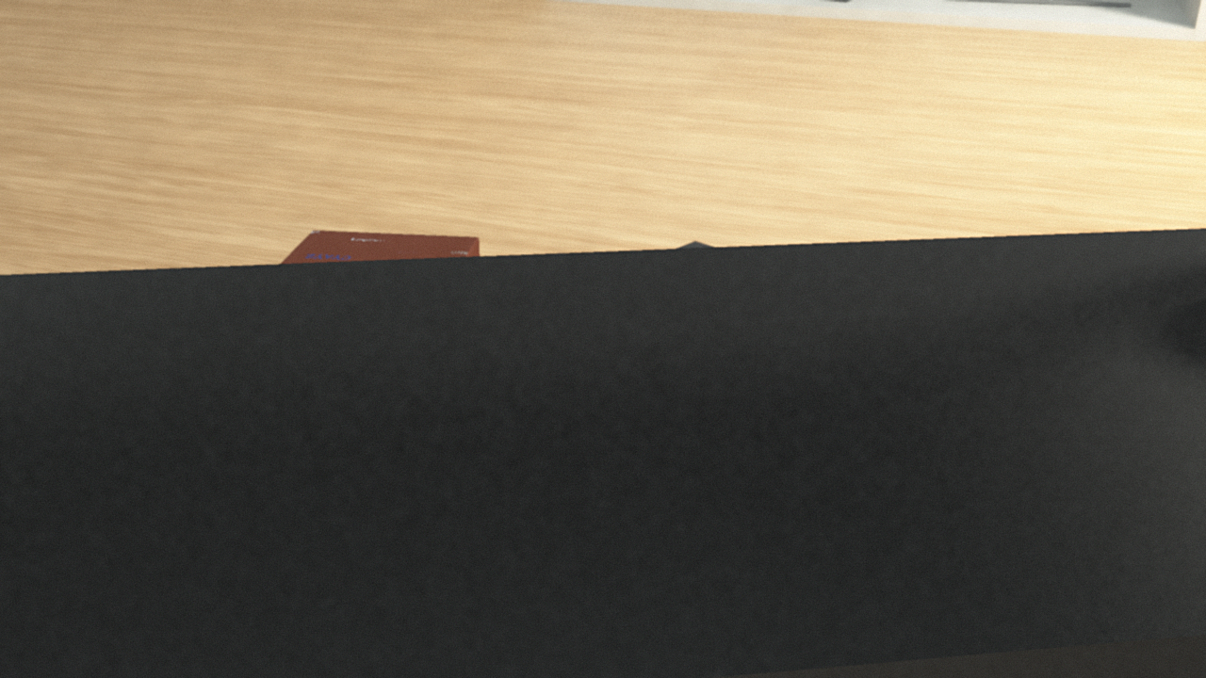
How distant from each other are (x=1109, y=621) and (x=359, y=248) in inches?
15.94

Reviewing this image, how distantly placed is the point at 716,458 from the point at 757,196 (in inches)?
25.74

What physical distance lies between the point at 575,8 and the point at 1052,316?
4.782ft

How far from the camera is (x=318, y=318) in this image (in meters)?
0.29

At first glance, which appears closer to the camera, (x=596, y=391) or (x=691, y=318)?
(x=596, y=391)

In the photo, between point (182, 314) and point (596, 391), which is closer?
point (596, 391)

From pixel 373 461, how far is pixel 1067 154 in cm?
88.5

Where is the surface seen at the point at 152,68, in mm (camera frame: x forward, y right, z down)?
(1259, -489, -294)

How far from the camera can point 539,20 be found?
1.57m

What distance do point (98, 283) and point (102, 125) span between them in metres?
0.81

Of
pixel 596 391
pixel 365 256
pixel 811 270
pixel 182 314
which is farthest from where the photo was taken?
pixel 365 256

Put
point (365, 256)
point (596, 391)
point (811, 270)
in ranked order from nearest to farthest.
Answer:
point (596, 391)
point (811, 270)
point (365, 256)

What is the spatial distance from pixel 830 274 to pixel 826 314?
0.03m

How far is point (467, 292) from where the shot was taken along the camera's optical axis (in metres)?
0.31

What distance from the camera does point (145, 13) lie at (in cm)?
158.5

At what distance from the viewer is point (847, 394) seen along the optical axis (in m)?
0.26

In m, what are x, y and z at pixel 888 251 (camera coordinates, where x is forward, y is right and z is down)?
(0.337, 0.083, -0.025)

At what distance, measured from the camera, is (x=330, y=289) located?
1.006ft

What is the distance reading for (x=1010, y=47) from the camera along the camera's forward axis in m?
1.42

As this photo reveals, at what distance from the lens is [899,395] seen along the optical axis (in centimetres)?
25.4

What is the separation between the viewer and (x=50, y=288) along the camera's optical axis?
1.002ft

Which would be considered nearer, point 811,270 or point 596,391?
point 596,391

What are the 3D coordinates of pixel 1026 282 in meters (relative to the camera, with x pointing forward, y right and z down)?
(0.316, 0.115, -0.016)
